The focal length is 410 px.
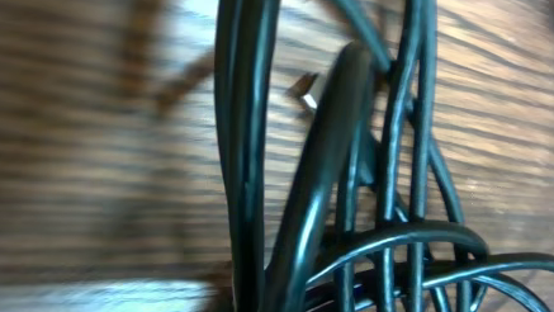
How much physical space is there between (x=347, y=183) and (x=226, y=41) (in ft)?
0.15

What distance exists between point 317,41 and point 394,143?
31 mm

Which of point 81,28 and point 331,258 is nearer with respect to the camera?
point 81,28

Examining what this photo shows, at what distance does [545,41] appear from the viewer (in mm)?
120

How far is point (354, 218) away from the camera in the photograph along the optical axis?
3.97 inches

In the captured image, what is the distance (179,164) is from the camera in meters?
0.09

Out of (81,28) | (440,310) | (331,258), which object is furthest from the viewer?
(440,310)

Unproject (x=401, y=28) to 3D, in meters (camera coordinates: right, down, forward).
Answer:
(0.030, -0.031, 0.100)

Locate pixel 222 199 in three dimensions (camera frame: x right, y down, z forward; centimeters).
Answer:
(-1.3, 1.0, 9.7)

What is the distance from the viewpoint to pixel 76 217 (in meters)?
0.09

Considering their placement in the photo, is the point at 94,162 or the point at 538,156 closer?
the point at 94,162

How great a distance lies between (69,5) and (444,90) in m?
0.09

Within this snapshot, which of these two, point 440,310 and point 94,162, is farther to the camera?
point 440,310

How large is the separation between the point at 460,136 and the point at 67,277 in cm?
10.8

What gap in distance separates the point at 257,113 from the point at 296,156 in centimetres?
3.5

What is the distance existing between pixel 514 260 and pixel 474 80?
52 millimetres

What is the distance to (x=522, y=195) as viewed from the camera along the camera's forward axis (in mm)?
139

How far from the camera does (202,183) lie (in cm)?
9.4

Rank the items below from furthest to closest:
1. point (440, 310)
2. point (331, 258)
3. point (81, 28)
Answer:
point (440, 310) > point (331, 258) > point (81, 28)

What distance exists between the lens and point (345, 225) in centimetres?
10.0

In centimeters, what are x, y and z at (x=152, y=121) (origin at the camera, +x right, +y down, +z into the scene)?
(-2.6, -0.7, 8.5)

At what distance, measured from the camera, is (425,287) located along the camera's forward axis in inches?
4.40

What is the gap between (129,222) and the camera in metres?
0.09
